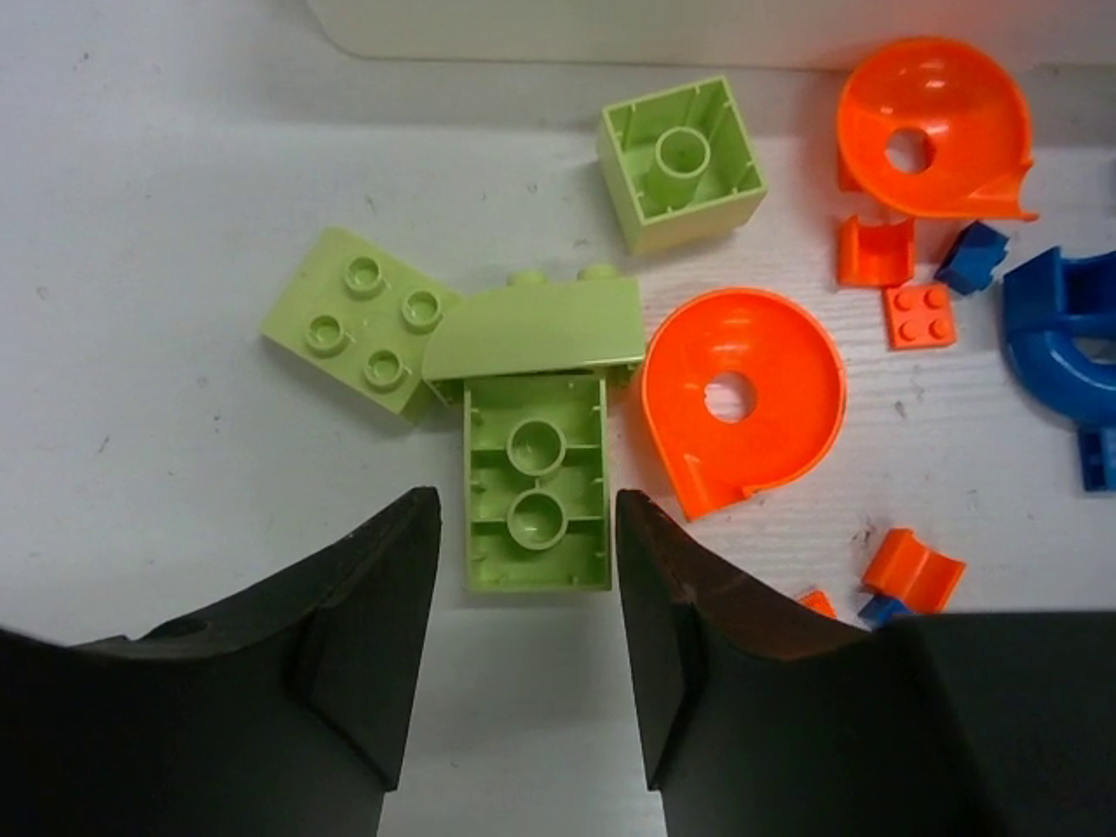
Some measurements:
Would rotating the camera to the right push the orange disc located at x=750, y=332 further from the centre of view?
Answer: No.
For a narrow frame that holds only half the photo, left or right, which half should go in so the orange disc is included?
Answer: Right.
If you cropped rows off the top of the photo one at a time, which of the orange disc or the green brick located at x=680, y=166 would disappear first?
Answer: The green brick.
